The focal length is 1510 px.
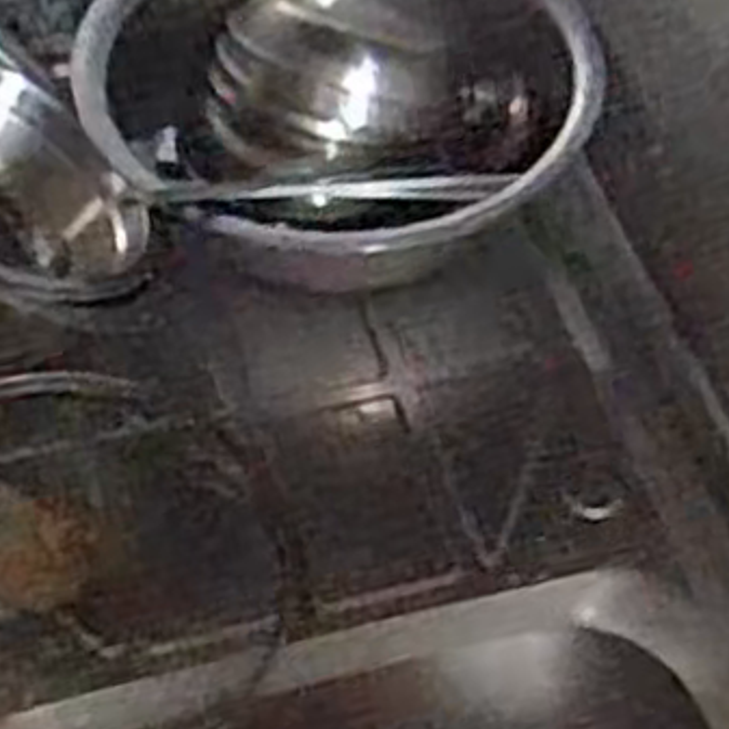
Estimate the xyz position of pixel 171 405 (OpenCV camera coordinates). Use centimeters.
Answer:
(-11.9, 2.6, 93.2)

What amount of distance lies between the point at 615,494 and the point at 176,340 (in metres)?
0.295

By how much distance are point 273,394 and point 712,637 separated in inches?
12.70

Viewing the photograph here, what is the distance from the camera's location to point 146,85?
1094 mm

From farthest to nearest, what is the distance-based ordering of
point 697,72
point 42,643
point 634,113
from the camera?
point 634,113 > point 697,72 > point 42,643

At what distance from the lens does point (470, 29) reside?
1.069 m

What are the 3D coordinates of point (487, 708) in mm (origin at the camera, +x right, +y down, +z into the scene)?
(76, 210, 909)

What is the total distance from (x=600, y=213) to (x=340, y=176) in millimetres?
184

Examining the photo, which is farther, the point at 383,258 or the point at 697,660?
the point at 383,258

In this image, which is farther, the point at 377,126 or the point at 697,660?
the point at 377,126

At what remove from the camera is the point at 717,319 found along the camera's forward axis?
0.953 metres

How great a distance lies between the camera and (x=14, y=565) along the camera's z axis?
0.849 m

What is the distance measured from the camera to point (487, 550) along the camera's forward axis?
2.948 feet

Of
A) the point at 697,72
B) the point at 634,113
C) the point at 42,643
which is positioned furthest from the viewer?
the point at 634,113

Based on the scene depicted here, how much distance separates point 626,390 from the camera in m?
0.985

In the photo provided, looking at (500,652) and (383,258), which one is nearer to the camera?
(500,652)

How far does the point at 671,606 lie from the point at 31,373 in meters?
0.409

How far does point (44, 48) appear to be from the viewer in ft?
3.750

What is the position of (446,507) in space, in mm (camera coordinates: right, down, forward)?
(50, 87, 912)

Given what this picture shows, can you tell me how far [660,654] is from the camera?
85.9 centimetres

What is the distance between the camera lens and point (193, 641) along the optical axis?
85.6 cm

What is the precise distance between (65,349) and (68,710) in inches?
9.20

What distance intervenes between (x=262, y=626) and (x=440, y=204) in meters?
0.324
